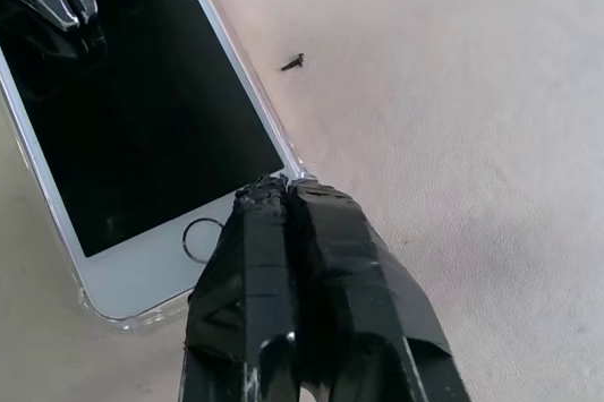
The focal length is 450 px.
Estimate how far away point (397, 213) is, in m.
0.105
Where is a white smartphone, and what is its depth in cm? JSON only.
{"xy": [156, 184], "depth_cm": 10.2}
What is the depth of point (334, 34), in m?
0.116
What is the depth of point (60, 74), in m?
0.107
